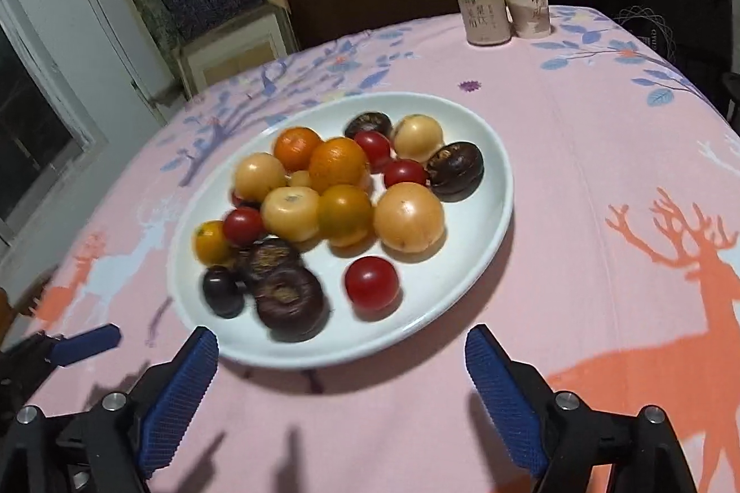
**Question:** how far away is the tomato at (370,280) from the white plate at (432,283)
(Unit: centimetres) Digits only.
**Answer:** 3.8

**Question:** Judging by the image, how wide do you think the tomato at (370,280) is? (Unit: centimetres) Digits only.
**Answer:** 2.8

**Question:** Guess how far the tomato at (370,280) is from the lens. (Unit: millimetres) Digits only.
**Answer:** 176

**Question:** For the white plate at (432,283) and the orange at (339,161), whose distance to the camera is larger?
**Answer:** orange

